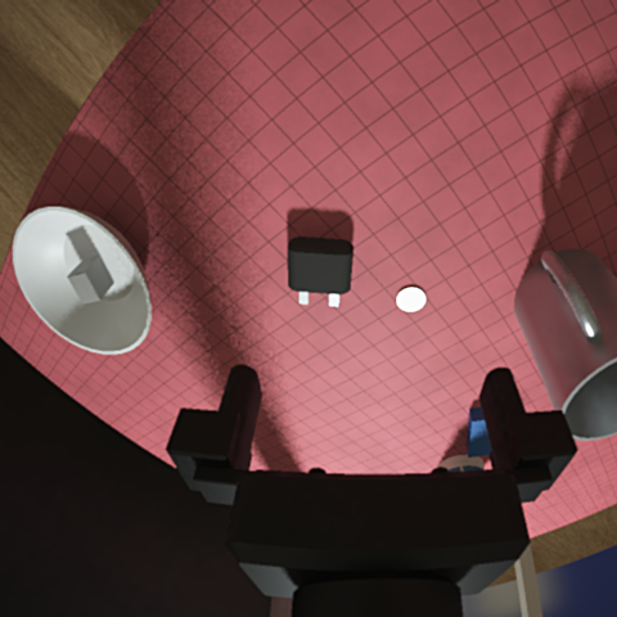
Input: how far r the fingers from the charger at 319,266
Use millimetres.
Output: 125
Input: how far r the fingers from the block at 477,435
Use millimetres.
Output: 271
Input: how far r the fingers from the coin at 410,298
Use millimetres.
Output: 151
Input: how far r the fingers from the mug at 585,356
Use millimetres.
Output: 132
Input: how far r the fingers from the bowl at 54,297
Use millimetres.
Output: 300
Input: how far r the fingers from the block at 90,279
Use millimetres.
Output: 241
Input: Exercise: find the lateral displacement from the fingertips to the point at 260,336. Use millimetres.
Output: left 86
